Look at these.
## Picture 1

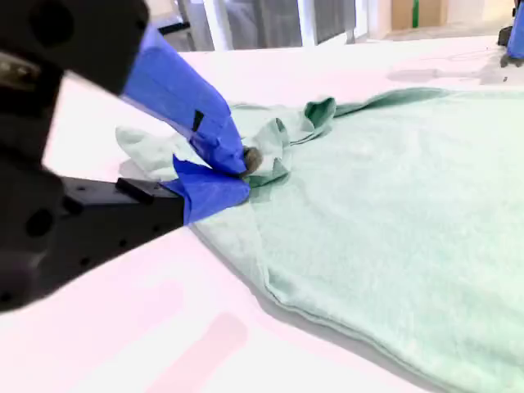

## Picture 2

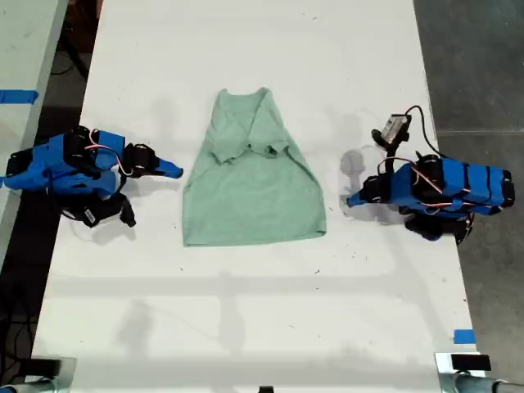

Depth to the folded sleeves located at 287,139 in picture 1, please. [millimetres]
137 mm
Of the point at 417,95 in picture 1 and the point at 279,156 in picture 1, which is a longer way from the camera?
the point at 417,95 in picture 1
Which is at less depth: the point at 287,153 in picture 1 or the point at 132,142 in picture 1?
the point at 287,153 in picture 1
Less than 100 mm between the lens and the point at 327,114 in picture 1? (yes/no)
no
